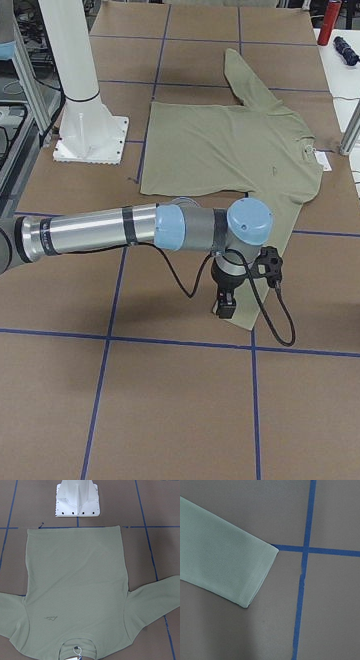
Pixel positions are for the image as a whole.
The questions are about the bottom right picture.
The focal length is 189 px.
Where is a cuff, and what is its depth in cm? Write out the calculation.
Position in the image: (258, 575)
Opposite edges: (242, 606), (273, 546)
Span in pixels = √((273 − 242)² + (606 − 546)²) = 68 px
Physical span ≈ 12.4 cm
Distance = focal length × physical span / span in pixels = 189 × 12.4 / 68 = 34.5 cm
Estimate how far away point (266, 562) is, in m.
0.339
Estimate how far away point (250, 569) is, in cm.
34.4
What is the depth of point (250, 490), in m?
0.332
